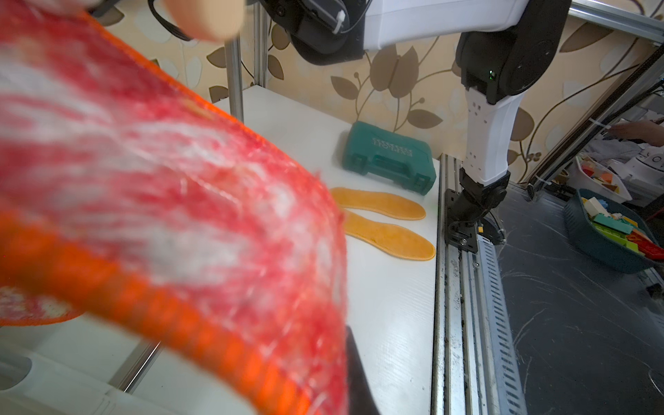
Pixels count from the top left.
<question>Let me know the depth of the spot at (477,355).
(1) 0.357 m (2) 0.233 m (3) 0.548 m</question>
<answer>(1)</answer>
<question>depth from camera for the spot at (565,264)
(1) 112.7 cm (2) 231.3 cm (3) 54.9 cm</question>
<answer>(3)</answer>
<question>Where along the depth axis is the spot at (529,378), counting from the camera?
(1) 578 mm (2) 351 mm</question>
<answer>(2)</answer>
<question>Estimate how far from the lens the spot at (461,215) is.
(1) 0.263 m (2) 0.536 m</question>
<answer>(2)</answer>
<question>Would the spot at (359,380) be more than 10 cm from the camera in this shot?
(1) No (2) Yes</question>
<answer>(1)</answer>
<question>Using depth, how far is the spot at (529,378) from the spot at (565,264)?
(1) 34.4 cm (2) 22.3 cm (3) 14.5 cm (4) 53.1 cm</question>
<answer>(1)</answer>
